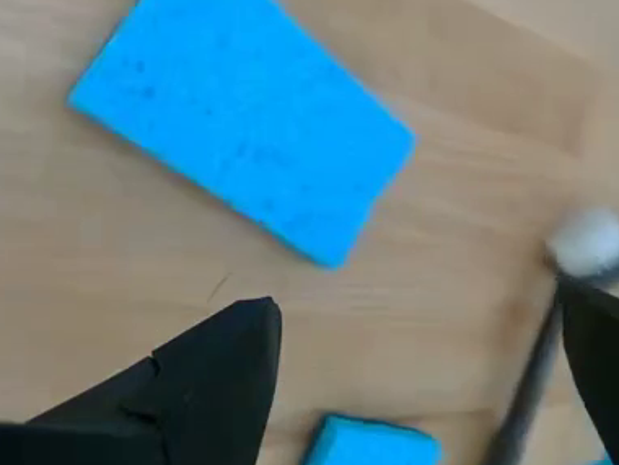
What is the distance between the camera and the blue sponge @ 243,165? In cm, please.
The blue sponge @ 243,165 sits about 17.6 cm away.

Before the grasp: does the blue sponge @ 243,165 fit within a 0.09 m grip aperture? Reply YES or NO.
YES

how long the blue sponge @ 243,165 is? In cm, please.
I'd guess 10.4 cm.

